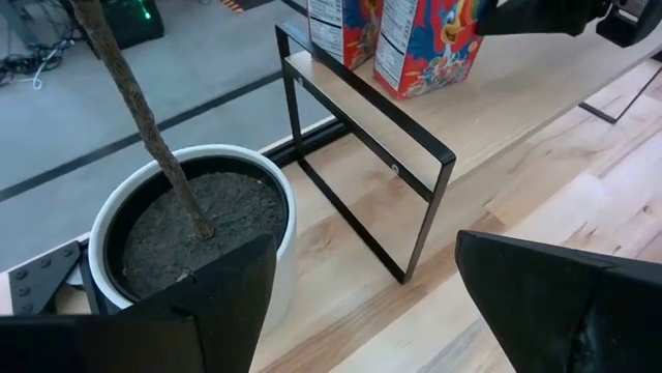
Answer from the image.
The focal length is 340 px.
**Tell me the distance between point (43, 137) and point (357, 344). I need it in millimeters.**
2081 mm.

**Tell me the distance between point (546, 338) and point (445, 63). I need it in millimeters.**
233 mm.

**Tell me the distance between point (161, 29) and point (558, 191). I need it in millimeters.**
2582 mm.

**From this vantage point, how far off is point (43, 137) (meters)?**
1.689 m.

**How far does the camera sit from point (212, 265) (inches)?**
3.2 in.

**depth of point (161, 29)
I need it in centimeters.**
225.1 cm.

